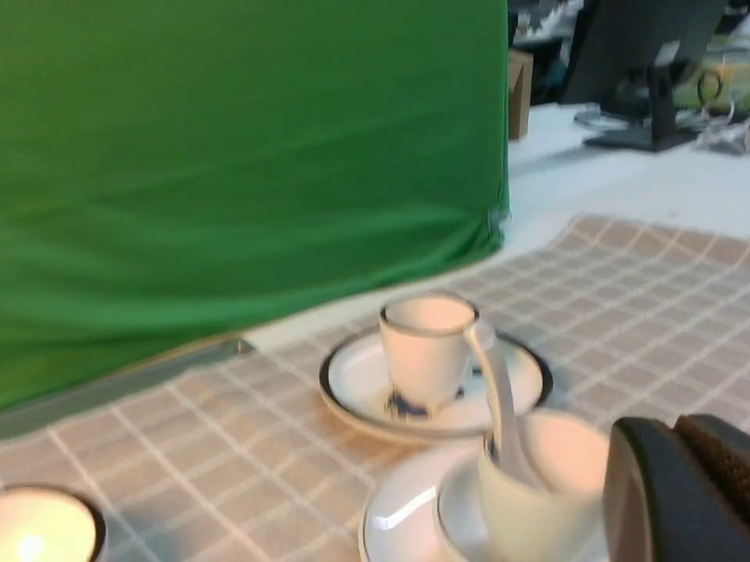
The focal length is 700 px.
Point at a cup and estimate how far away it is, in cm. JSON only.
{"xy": [424, 322], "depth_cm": 57.4}
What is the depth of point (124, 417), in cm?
56.5
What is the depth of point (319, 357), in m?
0.657
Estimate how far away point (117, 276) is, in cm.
61.5
